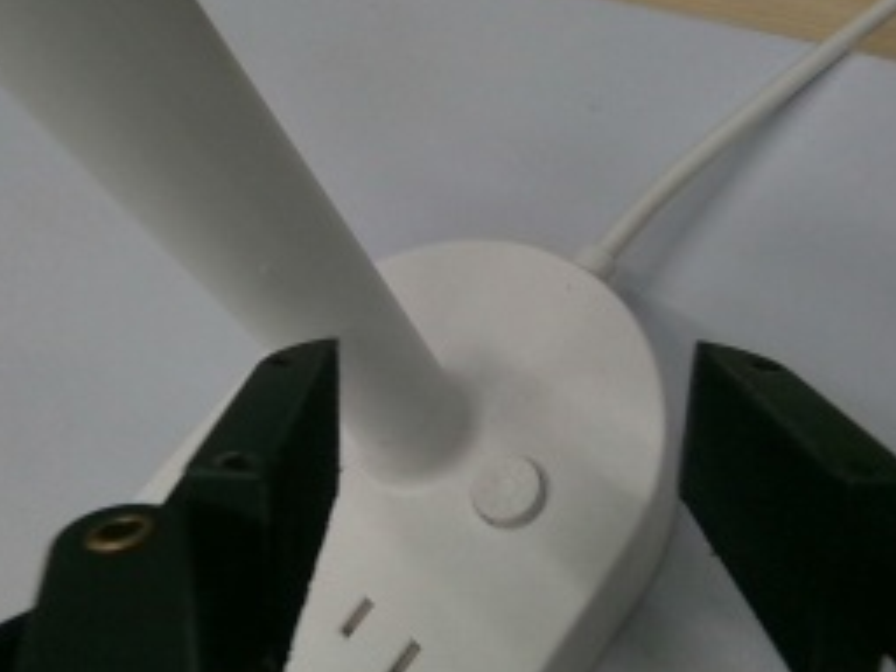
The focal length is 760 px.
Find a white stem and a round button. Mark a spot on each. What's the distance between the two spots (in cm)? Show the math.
White stem: pixel (274, 197), depth: about 9.7 cm
Round button: pixel (509, 491), depth: about 14.5 cm
Gap in the image plane: about 5.8 cm
Depth gap = 14.5 - 9.7 = 4.8 cm
Total distance = sqrt(gap in the image plane^2 + depth gap^2) = sqrt(5.8^2 + 4.8^2) = 7.5 cm
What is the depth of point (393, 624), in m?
0.14
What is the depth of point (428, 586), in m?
0.14
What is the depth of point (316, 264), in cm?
10.7
